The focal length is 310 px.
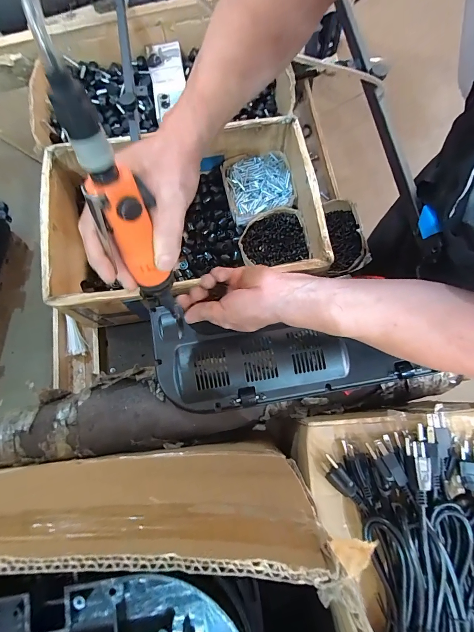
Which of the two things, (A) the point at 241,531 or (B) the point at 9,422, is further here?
(B) the point at 9,422

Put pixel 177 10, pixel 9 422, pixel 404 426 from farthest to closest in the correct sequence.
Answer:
pixel 177 10 > pixel 9 422 > pixel 404 426

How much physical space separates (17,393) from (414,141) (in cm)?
245.1

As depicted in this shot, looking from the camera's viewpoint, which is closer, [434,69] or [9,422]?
[9,422]

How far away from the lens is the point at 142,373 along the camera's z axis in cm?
51.3

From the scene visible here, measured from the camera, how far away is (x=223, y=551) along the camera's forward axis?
0.15 meters

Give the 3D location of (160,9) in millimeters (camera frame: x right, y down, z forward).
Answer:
(-178, -715, 734)

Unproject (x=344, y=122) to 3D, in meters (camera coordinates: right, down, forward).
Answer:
(0.474, -0.849, 1.382)

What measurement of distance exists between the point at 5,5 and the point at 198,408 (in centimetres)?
111.7

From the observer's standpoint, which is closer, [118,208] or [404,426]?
[118,208]

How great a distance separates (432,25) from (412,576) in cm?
207.0

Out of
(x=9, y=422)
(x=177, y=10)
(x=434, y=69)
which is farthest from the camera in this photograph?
(x=434, y=69)

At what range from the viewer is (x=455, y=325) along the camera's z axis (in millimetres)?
334

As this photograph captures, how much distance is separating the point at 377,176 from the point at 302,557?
168.4 cm

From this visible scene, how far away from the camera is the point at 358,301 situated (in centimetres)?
37.4

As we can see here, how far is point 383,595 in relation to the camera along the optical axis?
0.37 meters

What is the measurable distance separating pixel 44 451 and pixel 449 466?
0.56 metres

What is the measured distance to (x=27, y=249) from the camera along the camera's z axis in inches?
58.66

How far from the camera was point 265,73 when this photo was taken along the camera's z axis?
0.32m

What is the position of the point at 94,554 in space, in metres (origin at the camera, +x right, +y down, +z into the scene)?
(-0.064, 0.108, 0.142)

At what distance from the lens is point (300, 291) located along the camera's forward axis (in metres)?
0.38

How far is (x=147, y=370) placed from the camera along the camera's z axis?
1.707ft
